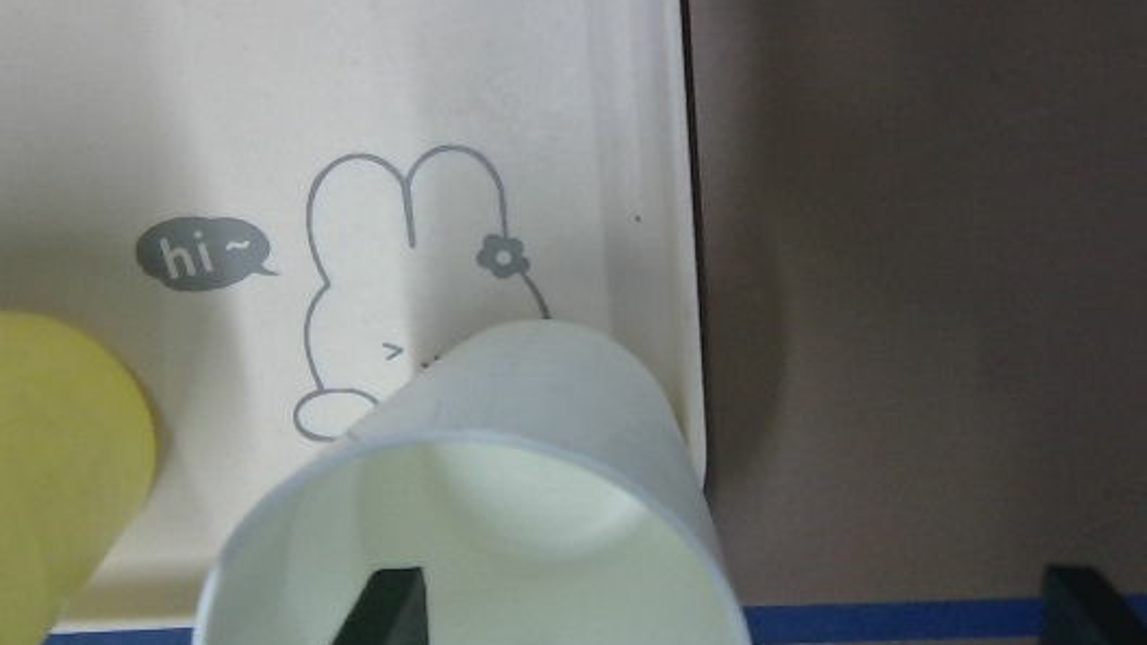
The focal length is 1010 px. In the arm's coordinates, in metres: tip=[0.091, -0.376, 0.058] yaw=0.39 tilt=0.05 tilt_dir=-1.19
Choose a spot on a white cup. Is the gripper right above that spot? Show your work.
White cup: at (526, 474)
Going straight down, the gripper lands at: (744, 588)
Error right in the image ≈ -0.044 m
Error up in the image ≈ -0.007 m, ignoring height (the point only appears above the landing spot because of the viewpoint)
Image right, in the arm's axes = (cos(yaw), sin(yaw)) = (cos(0.39), sin(0.39)) = (0.925, 0.380)
Image up, in the arm's axes = (-sin(yaw), cos(yaw)) = (-0.380, 0.925)
Move = error right * image right + error up * image up = -0.044 * (0.925, 0.380) + (-0.007) * (-0.380, 0.925) = (-0.038, -0.023) m
New position = tip + move = (0.091, -0.376) + (-0.038, -0.023) = (0.053, -0.399) m
Distance to move = sqrt((-0.038)^2 + (-0.023)^2) = 0.044 m
Lined up (within 0.02 m)? 0.044 >= 0.02, so no
